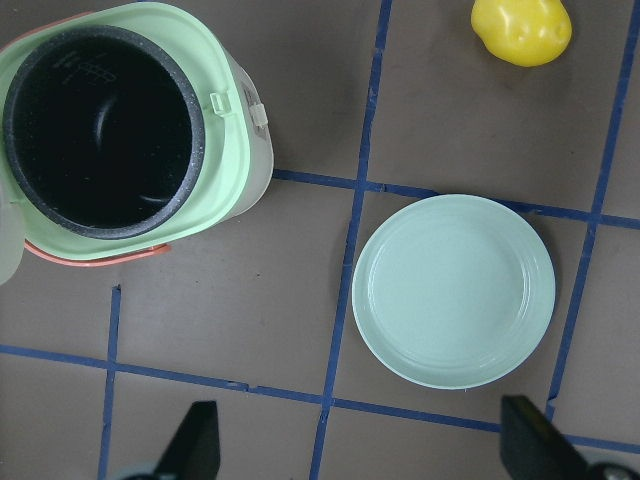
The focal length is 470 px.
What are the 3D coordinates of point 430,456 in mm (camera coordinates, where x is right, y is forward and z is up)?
(121, 518, -241)

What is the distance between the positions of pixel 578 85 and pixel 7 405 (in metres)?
0.718

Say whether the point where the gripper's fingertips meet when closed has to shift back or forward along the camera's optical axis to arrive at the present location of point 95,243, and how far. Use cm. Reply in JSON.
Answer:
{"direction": "forward", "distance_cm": 17.6}

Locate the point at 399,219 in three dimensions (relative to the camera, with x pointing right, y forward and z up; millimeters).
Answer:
(78, 468, 21)

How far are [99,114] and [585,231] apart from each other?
0.473m

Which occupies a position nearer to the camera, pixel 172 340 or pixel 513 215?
pixel 513 215

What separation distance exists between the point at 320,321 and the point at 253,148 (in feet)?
0.758

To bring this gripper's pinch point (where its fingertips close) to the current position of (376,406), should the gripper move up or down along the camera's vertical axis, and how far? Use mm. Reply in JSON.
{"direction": "down", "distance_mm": 126}

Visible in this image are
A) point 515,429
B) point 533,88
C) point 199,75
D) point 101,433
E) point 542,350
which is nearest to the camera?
point 515,429

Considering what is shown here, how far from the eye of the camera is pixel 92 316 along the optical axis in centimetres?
52.2

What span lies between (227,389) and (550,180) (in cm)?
41.0

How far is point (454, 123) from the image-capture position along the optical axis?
466 mm

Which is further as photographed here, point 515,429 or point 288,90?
point 288,90

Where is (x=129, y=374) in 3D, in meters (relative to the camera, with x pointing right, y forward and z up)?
(-0.219, 0.529, -0.153)

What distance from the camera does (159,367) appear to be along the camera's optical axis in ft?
1.723

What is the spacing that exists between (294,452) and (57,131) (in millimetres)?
406

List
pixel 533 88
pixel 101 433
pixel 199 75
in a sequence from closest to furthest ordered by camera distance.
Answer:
pixel 199 75, pixel 533 88, pixel 101 433

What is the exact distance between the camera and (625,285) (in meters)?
0.478

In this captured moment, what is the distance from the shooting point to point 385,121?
47.1cm

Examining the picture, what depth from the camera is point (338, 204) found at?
48.6 centimetres

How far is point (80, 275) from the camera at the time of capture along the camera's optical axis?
516mm

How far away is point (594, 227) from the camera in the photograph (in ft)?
1.549

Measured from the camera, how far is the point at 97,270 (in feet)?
1.685

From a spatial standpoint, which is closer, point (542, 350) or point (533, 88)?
point (533, 88)

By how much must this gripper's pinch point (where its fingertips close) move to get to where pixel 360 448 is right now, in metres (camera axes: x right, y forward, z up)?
(0.031, 0.362, -0.176)

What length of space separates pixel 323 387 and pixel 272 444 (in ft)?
0.299

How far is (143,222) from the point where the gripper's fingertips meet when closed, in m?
0.217
